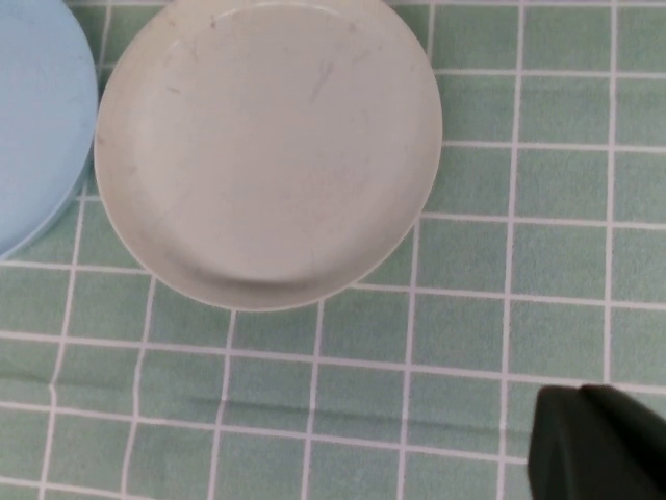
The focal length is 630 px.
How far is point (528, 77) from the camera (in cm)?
35.2
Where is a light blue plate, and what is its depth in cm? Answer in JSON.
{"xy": [47, 65], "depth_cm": 38.4}
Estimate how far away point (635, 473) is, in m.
0.083
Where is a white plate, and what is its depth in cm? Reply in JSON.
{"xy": [269, 140], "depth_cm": 36.3}
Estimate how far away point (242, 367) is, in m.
0.347
